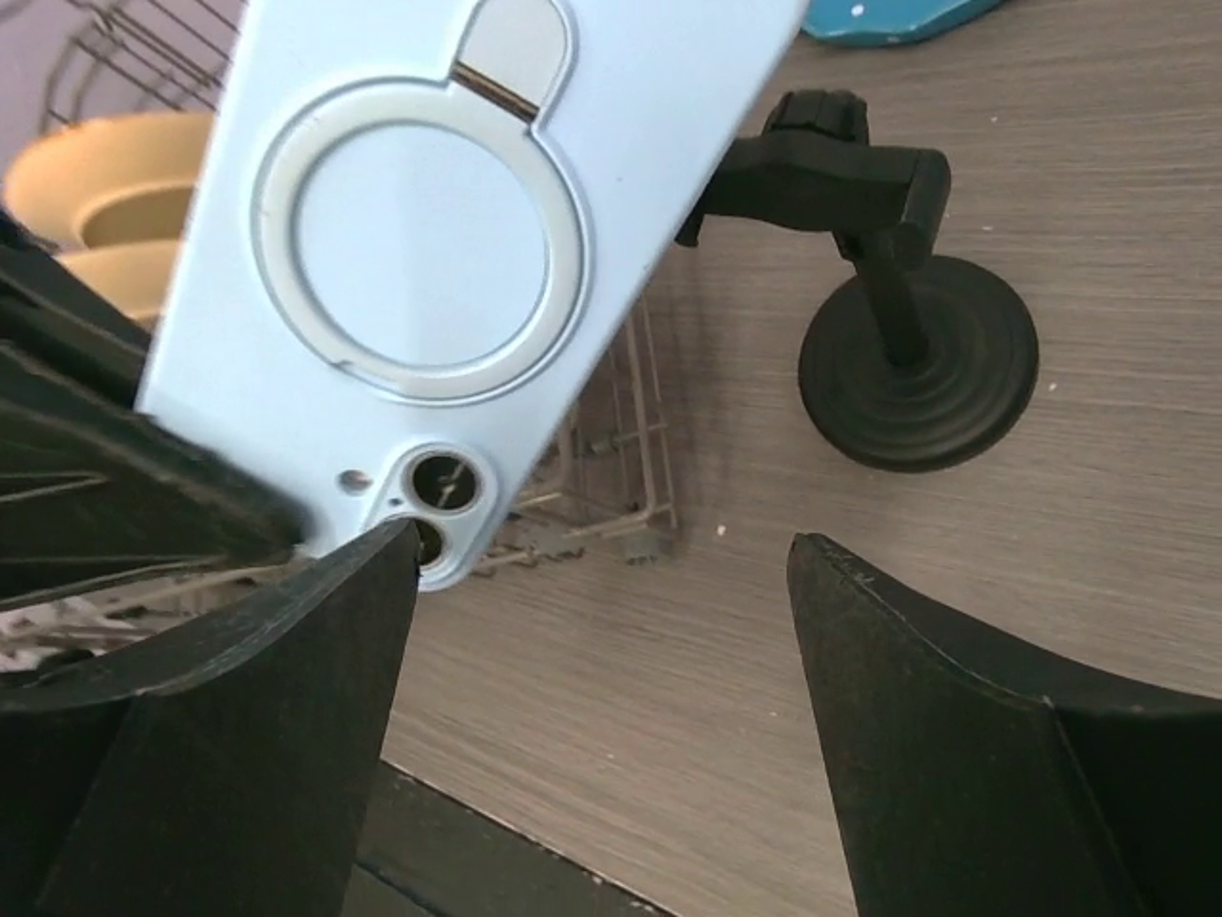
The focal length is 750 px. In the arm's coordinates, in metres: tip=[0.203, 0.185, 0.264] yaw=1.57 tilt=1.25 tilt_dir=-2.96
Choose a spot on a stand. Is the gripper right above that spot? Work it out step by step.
Stand: at (919, 363)
Where the gripper would land: (859, 645)
Error right in the picture ≈ 0.045 m
Error up in the picture ≈ 0.128 m
Picture right, in the arm's axes = (cos(yaw), sin(yaw)) = (cos(1.57), sin(1.57)) = (0.001, 1.000)
Picture up, in the arm's axes = (-sin(yaw), cos(yaw)) = (-1.000, 0.001)
Move = error right × picture right + error up × picture up = 0.045 × (0.001, 1.000) + 0.128 × (-1.000, 0.001) = (-0.128, 0.045) m
Goal = tip + move = (0.203, 0.185) + (-0.128, 0.045) = (0.075, 0.230) m
Distance to move = √((-0.128)² + 0.045²) = 0.136 m
Lined up (within 0.02 m)? 0.136 ≥ 0.02, so no
